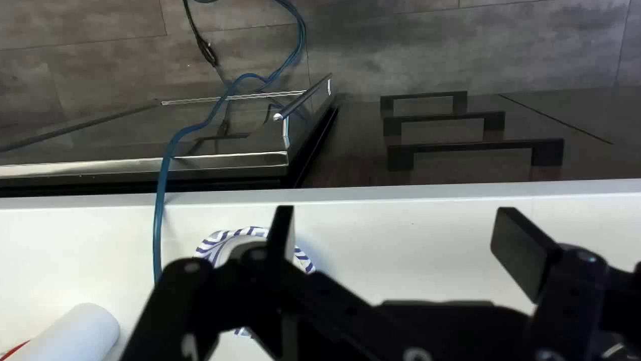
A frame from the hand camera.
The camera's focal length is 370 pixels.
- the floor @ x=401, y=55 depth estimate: 1361 mm.
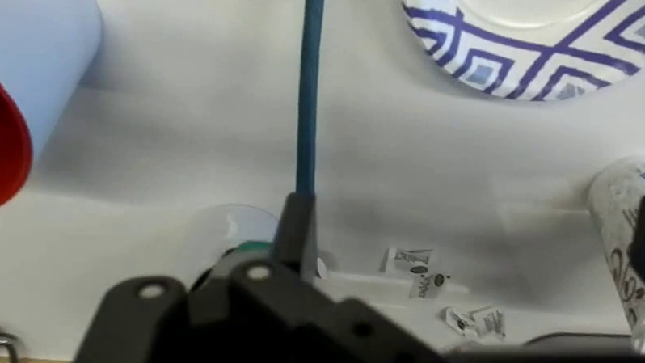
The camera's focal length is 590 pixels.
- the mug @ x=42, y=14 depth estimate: 261 mm.
